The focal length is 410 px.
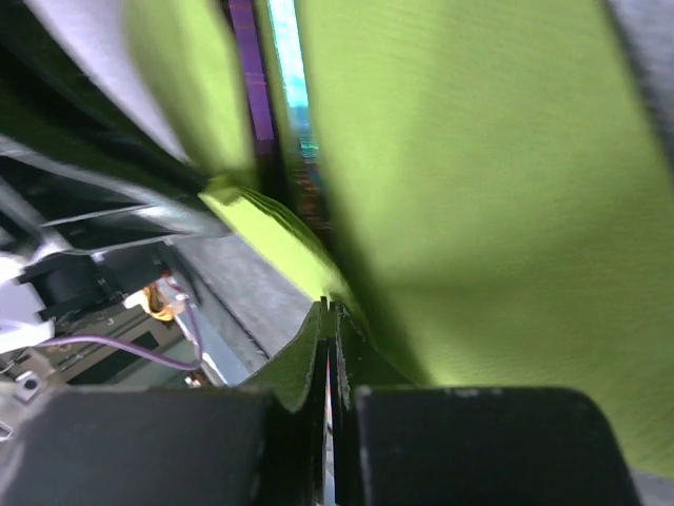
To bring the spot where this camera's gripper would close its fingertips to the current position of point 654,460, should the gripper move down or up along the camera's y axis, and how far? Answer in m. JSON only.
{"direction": "down", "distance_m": 0.023}

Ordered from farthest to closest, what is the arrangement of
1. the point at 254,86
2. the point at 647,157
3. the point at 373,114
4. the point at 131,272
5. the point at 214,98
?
the point at 131,272
the point at 214,98
the point at 254,86
the point at 373,114
the point at 647,157

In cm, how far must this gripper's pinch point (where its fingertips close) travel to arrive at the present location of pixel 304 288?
1.5

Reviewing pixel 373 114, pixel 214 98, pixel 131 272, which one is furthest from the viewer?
pixel 131 272

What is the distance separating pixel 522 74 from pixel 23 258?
216 millimetres

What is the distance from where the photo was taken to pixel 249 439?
0.032m

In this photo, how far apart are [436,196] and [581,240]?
0.032 m

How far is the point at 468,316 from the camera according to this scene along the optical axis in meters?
0.110

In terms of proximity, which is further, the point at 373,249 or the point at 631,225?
the point at 373,249

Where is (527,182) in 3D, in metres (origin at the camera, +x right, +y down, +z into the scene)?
(0.035, -0.013, 0.075)

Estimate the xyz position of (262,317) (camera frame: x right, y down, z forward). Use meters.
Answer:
(-0.053, 0.047, 0.302)

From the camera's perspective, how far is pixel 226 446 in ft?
0.102

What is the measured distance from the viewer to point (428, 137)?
88 millimetres

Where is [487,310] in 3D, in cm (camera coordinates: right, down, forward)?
(3.8, 1.4, 10.3)

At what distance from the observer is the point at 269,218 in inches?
5.49

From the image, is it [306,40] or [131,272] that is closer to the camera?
[306,40]

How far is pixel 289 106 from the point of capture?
0.396 feet

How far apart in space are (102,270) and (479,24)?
0.507 m

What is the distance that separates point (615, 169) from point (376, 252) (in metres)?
0.074

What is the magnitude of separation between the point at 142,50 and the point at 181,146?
0.165ft

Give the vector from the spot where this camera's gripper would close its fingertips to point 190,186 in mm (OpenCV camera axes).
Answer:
(-66, -53, 44)

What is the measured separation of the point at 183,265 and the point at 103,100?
309 mm

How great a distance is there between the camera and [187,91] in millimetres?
180

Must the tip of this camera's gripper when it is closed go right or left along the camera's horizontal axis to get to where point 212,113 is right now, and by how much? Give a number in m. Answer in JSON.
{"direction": "left", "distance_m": 0.049}

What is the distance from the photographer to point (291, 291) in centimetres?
21.5

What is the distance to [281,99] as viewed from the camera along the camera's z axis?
0.401ft
